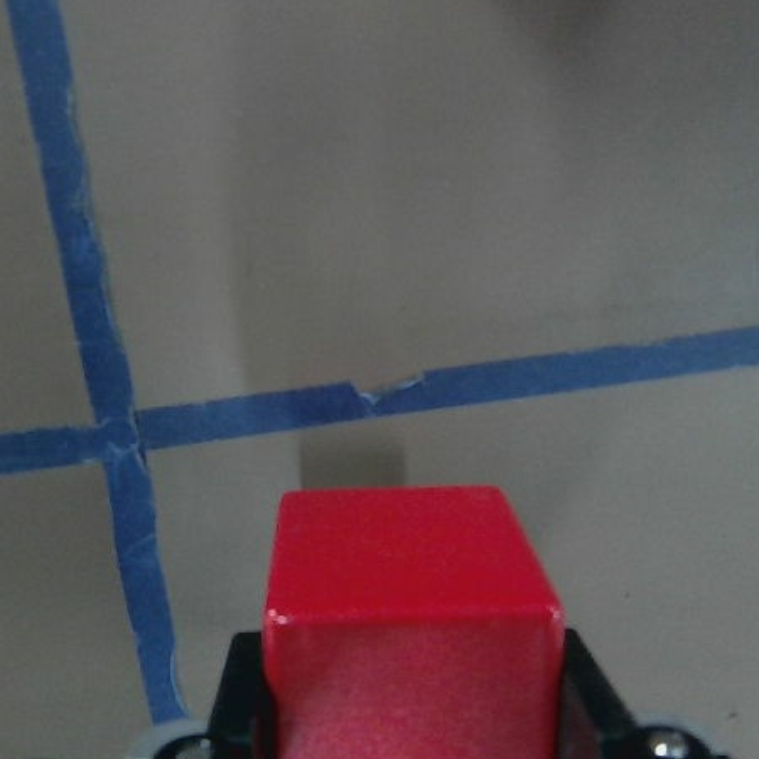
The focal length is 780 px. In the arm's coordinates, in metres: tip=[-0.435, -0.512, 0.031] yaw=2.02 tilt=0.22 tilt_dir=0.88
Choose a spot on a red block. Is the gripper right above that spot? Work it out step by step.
Red block: at (414, 621)
Spot straight below the gripper: (402, 672)
Gap right in the image ~ -0.002 m
Gap up in the image ~ 0.030 m
Image right, in the arm's axes = (cos(yaw), sin(yaw)) = (cos(2.02), sin(2.02)) = (-0.434, 0.901)
Image up, in the arm's axes = (-sin(yaw), cos(yaw)) = (-0.901, -0.434)
Move = gap right * image right + gap up * image up = -0.002 * (-0.434, 0.901) + 0.030 * (-0.901, -0.434) = (-0.026, -0.015) m
New position = tip + move = (-0.435, -0.512) + (-0.026, -0.015) = (-0.461, -0.527) m
Length of the move = sqrt((-0.026)**2 + (-0.015)**2) = 0.030 m
Lined up (within 0.02 m)? 0.030 >= 0.02, so no
